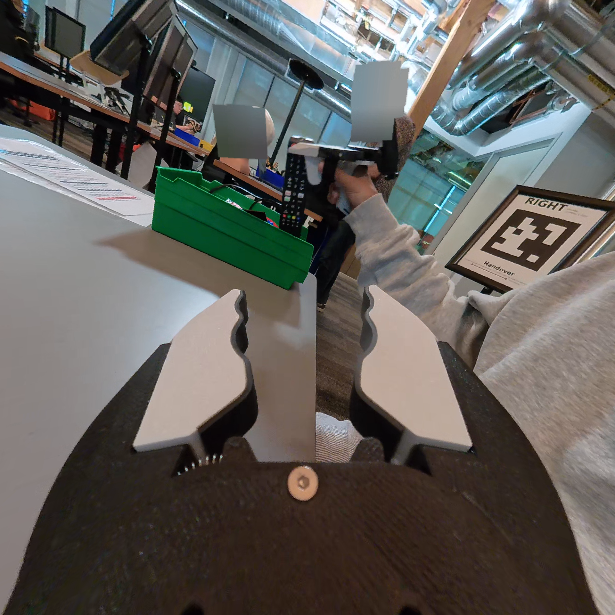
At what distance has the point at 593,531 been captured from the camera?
0.175 metres

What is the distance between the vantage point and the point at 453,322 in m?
0.390

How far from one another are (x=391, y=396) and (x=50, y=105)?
267.0cm

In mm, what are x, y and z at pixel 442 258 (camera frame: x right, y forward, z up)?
(1830, 3498, 662)

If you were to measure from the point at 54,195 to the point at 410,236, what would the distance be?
56.0cm

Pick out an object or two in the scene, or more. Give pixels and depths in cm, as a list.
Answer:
- black remote control [293,193]: 47.4 cm
- framed marker sign [532,239]: 69.2 cm
- green bin [233,233]: 45.1 cm

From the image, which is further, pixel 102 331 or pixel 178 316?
pixel 178 316

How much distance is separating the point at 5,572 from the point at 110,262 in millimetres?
289

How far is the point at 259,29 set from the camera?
418.6 centimetres

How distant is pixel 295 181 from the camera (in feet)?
1.517

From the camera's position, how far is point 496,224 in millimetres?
762

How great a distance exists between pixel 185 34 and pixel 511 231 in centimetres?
146.8

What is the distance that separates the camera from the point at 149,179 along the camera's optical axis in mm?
2793

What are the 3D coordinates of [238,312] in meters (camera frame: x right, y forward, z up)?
(-0.028, 0.105, -0.002)

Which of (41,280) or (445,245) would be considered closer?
(41,280)

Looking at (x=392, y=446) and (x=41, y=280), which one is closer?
(x=392, y=446)

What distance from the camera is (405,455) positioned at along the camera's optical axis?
0.210ft

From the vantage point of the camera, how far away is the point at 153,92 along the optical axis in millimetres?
1103
